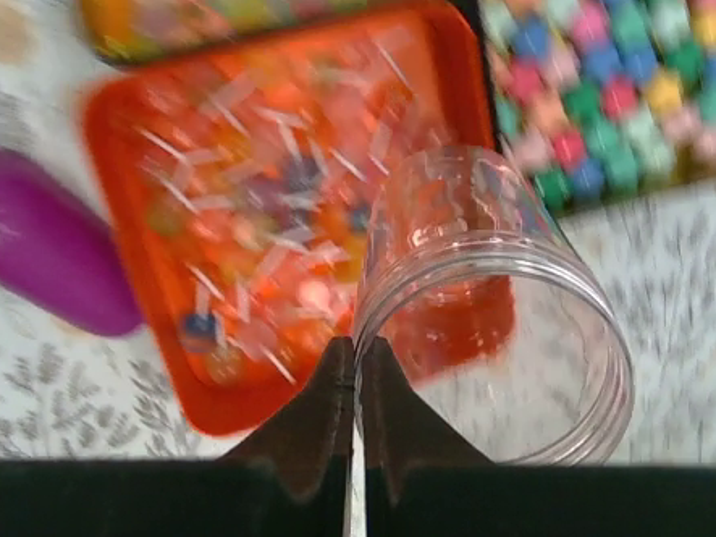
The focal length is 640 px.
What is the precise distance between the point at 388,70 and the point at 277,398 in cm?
18.7

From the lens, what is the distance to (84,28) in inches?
12.40

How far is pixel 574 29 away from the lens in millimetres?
337

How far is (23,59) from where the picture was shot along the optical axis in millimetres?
316

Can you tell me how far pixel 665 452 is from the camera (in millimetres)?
448

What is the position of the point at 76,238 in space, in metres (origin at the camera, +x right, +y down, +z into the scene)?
(-0.143, -0.015, 0.323)

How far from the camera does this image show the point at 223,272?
0.35m

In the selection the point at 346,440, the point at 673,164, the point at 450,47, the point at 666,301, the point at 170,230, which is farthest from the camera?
the point at 666,301

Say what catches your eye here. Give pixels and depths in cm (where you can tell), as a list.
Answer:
- orange tin [280, 183]: 34.4 cm
- clear plastic jar [496, 303]
- purple scoop [4, 222]: 30.2 cm

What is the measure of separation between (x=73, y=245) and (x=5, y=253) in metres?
0.03

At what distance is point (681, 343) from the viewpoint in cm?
42.5

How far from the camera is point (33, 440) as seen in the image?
0.37 m

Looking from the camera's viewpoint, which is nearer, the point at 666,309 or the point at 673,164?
the point at 673,164

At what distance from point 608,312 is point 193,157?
0.25 m

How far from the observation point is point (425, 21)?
0.33m

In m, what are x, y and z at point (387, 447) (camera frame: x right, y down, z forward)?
(0.004, 0.024, 0.084)

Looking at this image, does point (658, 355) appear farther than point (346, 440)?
Yes

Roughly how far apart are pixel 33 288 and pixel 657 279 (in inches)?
14.52
